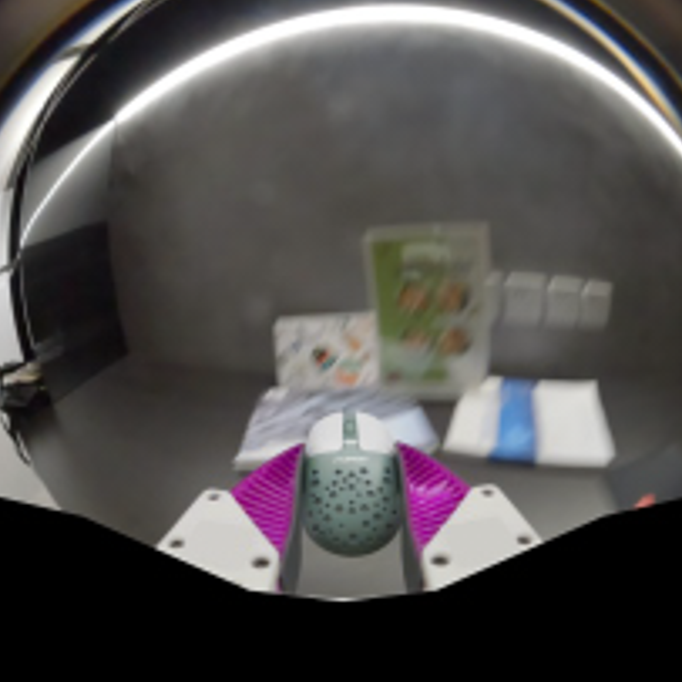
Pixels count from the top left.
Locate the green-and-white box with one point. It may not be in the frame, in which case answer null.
428,307
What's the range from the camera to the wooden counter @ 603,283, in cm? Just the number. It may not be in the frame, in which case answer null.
null
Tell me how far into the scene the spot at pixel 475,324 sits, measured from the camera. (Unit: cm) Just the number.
48.5
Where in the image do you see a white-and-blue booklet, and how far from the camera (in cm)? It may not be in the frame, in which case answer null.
529,421, 40.6 cm
